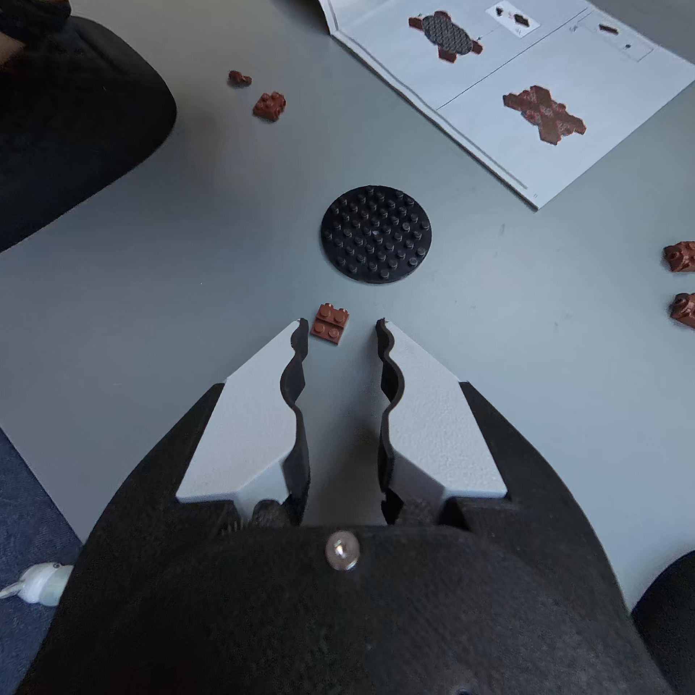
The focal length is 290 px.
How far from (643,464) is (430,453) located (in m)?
0.144

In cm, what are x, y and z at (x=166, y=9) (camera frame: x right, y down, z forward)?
(-13.6, -25.4, 21.9)

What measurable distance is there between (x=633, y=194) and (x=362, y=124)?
17.6 centimetres

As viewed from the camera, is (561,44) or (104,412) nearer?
(104,412)

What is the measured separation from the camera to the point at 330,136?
7.48 inches

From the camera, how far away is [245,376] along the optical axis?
0.097m

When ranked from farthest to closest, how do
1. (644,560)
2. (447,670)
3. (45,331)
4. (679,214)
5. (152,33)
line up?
(152,33)
(679,214)
(45,331)
(644,560)
(447,670)

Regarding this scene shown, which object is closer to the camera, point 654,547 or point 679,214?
point 654,547

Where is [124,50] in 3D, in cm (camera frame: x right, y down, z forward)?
(-14.3, -19.0, 18.7)

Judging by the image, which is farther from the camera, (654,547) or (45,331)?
(45,331)

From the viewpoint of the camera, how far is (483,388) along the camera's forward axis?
0.490 ft

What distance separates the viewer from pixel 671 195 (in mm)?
181

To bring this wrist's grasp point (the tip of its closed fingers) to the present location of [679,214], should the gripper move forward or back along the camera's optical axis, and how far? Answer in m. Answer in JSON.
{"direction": "forward", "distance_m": 0.025}

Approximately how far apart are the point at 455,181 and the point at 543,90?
0.103 meters

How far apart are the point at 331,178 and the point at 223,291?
96 mm

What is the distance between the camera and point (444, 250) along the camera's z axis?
17.0 centimetres

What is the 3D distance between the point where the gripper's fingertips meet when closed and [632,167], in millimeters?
213

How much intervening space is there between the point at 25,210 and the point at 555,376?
0.299 meters

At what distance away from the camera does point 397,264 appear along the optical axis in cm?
16.4

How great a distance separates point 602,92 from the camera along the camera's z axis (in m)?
0.202

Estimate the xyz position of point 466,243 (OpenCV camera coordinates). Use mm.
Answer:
(70, -61, 171)

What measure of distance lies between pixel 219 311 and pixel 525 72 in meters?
0.267

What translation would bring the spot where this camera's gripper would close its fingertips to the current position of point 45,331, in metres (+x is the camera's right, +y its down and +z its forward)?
(-0.158, 0.005, 0.000)

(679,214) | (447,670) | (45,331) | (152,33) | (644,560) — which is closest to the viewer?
(447,670)

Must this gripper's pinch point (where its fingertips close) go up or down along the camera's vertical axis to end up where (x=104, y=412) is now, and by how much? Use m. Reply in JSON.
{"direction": "down", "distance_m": 0.045}

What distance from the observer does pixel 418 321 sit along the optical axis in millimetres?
158

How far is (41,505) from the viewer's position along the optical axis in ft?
0.433
